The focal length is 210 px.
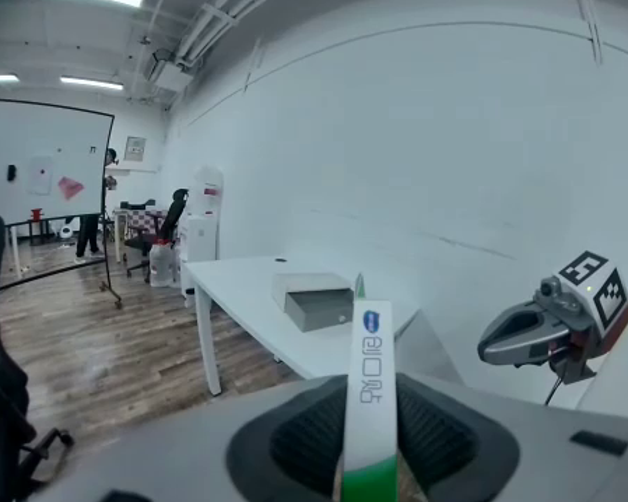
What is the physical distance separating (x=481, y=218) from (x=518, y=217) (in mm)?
135

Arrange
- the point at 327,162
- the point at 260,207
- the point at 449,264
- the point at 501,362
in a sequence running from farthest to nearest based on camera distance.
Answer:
the point at 260,207 > the point at 327,162 > the point at 449,264 > the point at 501,362

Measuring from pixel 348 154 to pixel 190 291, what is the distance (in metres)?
1.884

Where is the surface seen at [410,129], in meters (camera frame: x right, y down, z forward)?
(0.390, -0.547, 0.798)

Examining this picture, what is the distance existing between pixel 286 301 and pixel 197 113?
3.430 metres

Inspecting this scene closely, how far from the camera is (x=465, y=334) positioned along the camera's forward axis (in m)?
0.647

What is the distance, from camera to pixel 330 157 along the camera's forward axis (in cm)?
110.0

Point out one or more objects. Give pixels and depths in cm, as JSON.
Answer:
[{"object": "package", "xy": [369, 395], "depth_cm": 8.6}]

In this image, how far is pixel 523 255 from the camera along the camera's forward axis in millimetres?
505

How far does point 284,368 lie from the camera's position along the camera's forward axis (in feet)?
4.504

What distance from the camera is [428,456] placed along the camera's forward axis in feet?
0.165

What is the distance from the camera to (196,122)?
9.146 feet

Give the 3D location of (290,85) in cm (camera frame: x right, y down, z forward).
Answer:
(-22.3, -117.4, 136.2)

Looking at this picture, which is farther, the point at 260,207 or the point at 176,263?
the point at 176,263

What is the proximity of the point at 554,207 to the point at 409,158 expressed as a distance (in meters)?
0.604

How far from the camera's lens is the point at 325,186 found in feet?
3.698

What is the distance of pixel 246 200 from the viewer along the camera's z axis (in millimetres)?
1688

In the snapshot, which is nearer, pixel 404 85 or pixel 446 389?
pixel 446 389
